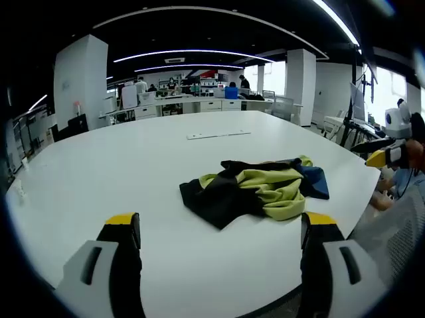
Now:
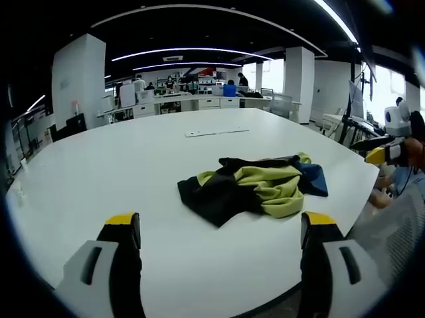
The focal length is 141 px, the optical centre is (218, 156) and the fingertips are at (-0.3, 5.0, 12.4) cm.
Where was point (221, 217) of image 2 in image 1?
[223, 220]
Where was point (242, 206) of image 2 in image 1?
[243, 209]
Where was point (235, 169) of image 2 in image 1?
[237, 172]
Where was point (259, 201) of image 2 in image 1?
[261, 204]
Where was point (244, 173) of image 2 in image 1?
[246, 176]
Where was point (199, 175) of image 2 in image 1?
[201, 177]
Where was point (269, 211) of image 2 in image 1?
[271, 213]
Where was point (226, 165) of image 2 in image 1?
[229, 168]
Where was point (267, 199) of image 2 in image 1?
[269, 201]
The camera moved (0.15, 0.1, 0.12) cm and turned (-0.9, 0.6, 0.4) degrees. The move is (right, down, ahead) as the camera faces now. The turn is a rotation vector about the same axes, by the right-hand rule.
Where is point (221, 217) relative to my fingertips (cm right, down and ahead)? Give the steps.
In image 1: (223, 220)
Lens distortion: small
Corrected for the turn = (223, 220) rotated by (0.9, -0.6, -0.4) degrees = (222, 217)
Disparity in x = 222 − 221 = 1 px, too small to triangulate
Estimated depth ≈ 21.3 cm
Right of the camera ≈ 0.4 cm
Down from the camera ≈ 10.0 cm
Offset = (right, down, depth) − fingertips = (0.4, 10.0, 21.3) − (-0.3, 5.0, 12.4) = (0.7, 5.0, 8.9) cm
Would the fingertips close on that exact spot? no
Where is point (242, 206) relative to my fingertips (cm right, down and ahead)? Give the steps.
In image 1: (243, 209)
Lens distortion: small
Corrected for the turn = (243, 209) rotated by (0.9, -0.6, -0.4) degrees = (242, 206)
Disparity in x = 242 − 242 = 0 px, too small to triangulate
Estimated depth ≈ 23.8 cm
Right of the camera ≈ 4.2 cm
Down from the camera ≈ 9.0 cm
Offset = (right, down, depth) − fingertips = (4.2, 9.0, 23.8) − (-0.3, 5.0, 12.4) = (4.5, 4.0, 11.4) cm
Would the fingertips close on that exact spot? no
